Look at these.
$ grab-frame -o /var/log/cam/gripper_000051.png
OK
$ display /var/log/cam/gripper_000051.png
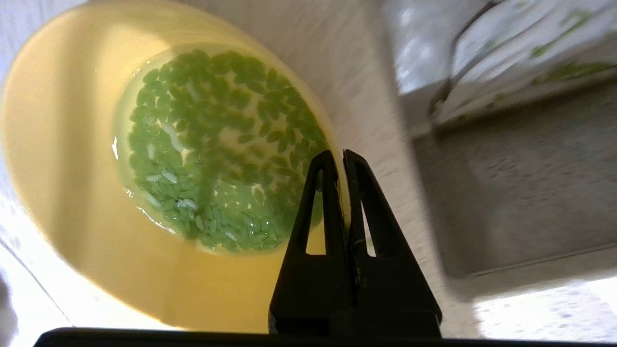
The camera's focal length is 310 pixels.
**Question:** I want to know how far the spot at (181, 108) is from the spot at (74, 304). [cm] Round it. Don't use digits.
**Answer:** seventeen centimetres

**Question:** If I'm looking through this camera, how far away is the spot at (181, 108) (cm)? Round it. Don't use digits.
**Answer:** fifteen centimetres

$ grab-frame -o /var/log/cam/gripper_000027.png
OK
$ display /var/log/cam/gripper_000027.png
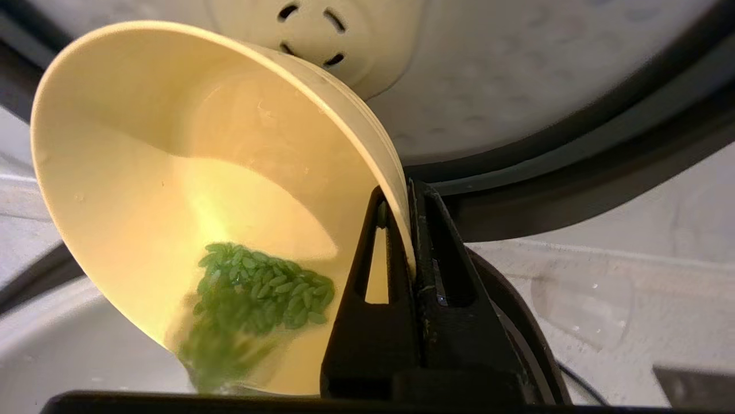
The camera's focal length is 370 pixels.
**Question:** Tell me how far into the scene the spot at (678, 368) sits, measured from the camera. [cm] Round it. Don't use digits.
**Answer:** thirty-five centimetres

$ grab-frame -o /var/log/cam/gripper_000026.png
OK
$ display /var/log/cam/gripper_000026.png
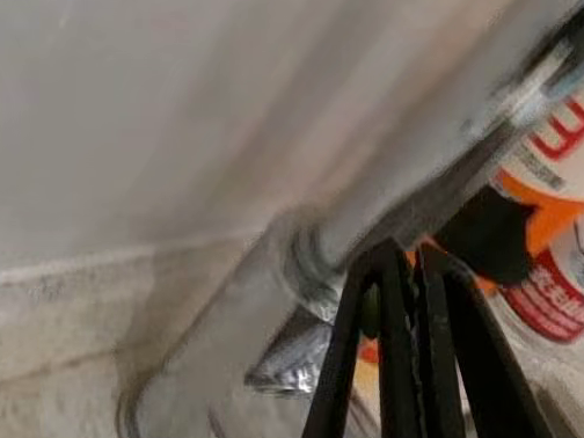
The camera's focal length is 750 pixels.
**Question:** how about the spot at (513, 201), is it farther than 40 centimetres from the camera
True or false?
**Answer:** false

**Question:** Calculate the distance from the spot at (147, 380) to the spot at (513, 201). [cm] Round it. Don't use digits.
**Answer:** fifteen centimetres

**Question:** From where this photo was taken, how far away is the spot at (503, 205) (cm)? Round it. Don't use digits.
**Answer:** twenty-six centimetres

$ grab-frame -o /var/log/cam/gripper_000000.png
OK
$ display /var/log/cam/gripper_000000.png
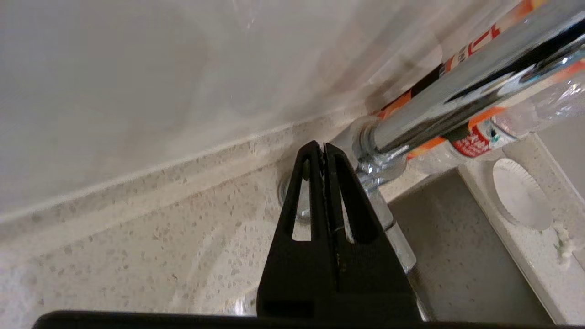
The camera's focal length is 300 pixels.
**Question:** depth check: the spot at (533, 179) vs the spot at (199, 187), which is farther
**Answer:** the spot at (533, 179)

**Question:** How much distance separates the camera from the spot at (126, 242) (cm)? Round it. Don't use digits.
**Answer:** twenty centimetres

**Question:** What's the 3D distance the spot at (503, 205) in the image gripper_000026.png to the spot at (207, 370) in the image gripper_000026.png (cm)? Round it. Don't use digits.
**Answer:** twelve centimetres

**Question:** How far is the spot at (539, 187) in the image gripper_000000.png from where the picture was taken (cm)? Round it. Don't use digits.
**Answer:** forty-two centimetres

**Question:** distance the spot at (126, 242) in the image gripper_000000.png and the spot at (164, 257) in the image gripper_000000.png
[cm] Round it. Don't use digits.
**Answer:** three centimetres

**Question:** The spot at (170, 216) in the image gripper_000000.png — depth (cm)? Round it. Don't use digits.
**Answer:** twenty-one centimetres

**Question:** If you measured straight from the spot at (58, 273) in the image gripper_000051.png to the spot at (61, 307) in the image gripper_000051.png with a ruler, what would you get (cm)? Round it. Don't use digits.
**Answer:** three centimetres

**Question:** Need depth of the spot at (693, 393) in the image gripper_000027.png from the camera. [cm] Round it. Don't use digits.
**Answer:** thirty-four centimetres

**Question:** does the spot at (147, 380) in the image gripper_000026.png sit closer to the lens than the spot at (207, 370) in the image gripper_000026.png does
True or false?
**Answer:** false

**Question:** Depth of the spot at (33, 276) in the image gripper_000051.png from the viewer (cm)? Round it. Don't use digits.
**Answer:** twenty centimetres

